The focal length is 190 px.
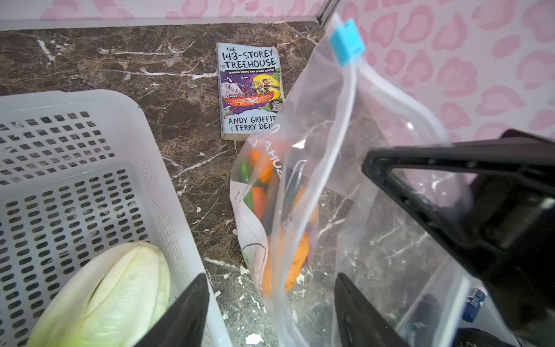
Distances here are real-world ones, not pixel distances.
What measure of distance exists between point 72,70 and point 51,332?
335 mm

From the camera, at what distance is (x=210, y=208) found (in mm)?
317

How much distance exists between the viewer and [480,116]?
43.3 cm

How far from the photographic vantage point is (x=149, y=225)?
273 millimetres

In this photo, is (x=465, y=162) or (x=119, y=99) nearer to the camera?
(x=465, y=162)

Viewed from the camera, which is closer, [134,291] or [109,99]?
[134,291]

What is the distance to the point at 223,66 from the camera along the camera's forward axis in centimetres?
38.5

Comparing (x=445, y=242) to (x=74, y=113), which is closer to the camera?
(x=445, y=242)

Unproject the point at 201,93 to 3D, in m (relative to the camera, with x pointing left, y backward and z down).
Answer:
(0.131, -0.373, -0.143)

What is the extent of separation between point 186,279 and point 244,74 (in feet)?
1.14

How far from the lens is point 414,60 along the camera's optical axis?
1.617 ft

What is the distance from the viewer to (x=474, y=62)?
413 millimetres

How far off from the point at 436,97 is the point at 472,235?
532 mm

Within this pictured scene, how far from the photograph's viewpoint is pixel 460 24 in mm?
411

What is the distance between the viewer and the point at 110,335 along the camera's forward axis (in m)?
0.17

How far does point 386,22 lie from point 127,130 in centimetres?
64.3

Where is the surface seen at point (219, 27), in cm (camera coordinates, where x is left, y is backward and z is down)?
(11.4, -43.8, -30.8)
